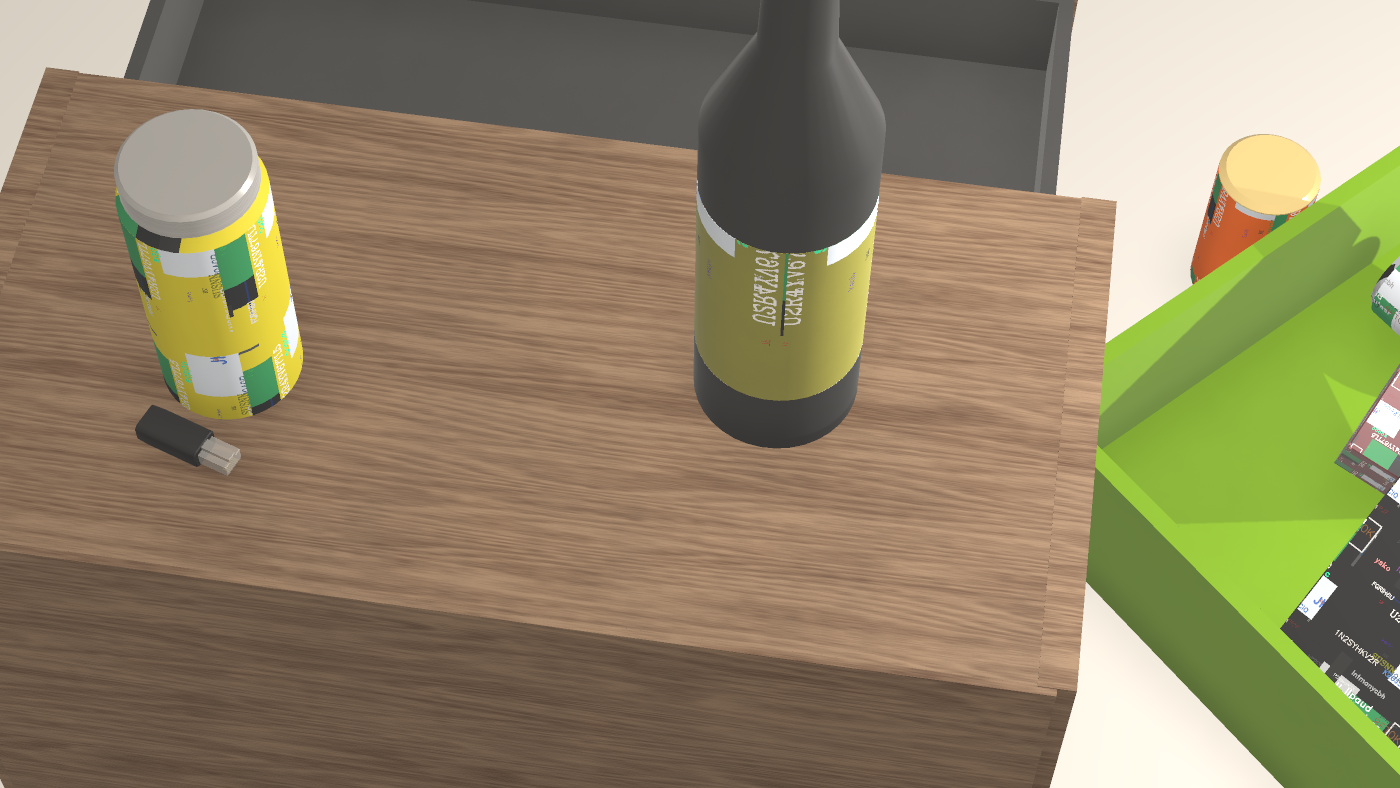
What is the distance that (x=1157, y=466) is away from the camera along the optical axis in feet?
5.797

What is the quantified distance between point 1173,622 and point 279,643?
641 millimetres

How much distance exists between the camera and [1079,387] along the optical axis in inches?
49.06

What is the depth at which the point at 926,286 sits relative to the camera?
1277mm

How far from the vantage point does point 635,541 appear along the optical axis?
3.934 feet

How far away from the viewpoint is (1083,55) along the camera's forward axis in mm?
1961

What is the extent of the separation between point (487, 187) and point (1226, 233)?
64.6 centimetres

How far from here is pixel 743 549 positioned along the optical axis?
119.8 cm

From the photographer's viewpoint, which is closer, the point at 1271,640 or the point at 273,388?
the point at 273,388

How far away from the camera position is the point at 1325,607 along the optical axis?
5.432 ft

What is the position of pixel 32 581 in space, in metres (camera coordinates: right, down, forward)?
(-0.300, 0.084, 1.214)

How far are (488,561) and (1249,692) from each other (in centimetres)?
60.8

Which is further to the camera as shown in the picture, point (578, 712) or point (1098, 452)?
point (1098, 452)

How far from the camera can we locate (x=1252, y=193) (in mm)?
1741

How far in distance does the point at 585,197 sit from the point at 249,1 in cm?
28.9

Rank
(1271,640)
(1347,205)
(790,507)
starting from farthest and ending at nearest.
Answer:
(1347,205) > (1271,640) > (790,507)

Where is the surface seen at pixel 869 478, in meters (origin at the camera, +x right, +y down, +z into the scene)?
(0.076, 0.038, 1.218)
